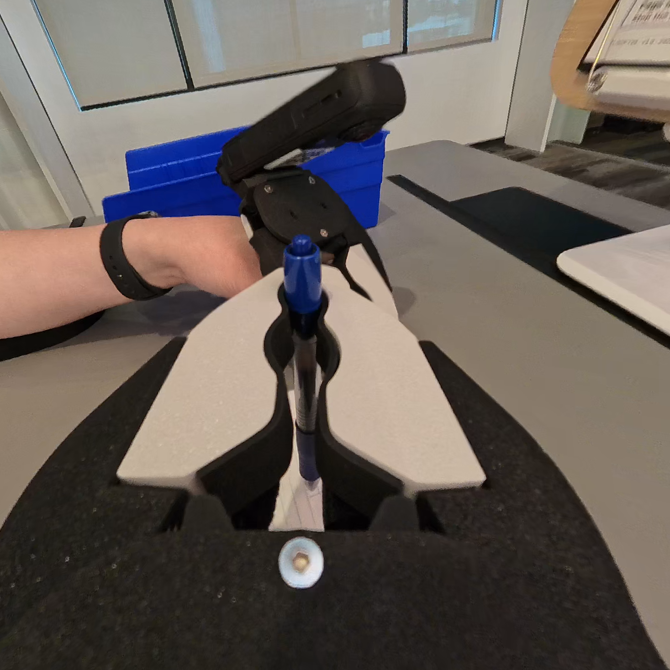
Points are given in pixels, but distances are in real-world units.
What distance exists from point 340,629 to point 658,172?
3.177 m

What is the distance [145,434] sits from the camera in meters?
0.068

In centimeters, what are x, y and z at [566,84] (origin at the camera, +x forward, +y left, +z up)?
(27.6, -17.1, 18.8)

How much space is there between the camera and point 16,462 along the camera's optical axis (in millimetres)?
220

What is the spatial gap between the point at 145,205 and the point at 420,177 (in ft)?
1.292

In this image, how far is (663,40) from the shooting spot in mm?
218

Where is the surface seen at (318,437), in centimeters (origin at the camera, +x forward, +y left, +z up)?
(7.3, 0.4, -1.9)

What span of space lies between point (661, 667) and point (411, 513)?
0.031 metres

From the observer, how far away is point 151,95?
7.150 feet

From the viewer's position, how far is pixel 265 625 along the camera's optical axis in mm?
45

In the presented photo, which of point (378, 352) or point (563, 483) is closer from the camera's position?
point (563, 483)

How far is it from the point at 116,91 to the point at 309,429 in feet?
9.440

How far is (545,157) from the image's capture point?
2.802 m

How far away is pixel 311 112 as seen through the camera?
0.173 metres

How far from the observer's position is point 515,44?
9.017 feet

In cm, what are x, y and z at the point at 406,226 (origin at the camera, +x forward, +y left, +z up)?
(42.3, -8.0, 12.7)

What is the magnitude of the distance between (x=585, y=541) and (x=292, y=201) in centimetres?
20.6

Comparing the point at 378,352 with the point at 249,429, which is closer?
the point at 249,429

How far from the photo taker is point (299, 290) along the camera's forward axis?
0.101 metres

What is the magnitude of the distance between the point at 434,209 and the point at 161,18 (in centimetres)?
260.9
